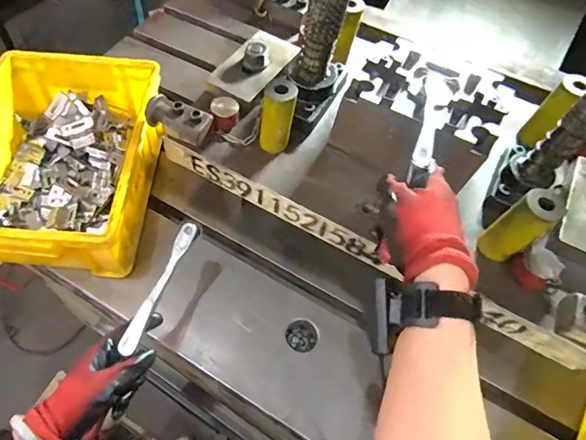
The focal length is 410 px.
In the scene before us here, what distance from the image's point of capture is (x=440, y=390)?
1.036 ft

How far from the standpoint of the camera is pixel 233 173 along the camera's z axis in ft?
1.831

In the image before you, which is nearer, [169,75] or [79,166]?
[79,166]

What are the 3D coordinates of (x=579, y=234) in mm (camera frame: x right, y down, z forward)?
(339, 19, 557)

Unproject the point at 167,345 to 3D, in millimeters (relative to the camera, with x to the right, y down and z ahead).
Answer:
(-177, 175, 546)

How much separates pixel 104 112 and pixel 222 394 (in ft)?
1.626

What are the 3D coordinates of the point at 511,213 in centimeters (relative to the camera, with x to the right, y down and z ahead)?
(23.3, -0.6, 49.5)

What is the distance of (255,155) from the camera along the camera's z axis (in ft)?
1.929

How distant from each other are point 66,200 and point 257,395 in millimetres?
413

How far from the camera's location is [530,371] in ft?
2.077

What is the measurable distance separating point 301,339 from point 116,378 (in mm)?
294

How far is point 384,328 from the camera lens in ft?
1.240

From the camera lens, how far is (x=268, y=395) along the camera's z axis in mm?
554

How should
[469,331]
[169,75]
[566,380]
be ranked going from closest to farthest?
[469,331] < [566,380] < [169,75]

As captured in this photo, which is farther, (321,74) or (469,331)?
(321,74)

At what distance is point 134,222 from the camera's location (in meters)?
0.589

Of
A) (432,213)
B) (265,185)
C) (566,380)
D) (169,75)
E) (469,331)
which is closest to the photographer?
(469,331)

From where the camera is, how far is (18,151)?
637mm

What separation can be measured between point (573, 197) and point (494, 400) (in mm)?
300

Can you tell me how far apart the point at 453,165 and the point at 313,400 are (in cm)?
35.0

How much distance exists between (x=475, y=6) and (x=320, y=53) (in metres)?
0.926

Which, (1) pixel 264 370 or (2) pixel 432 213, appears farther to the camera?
(1) pixel 264 370

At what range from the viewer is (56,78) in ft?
2.139
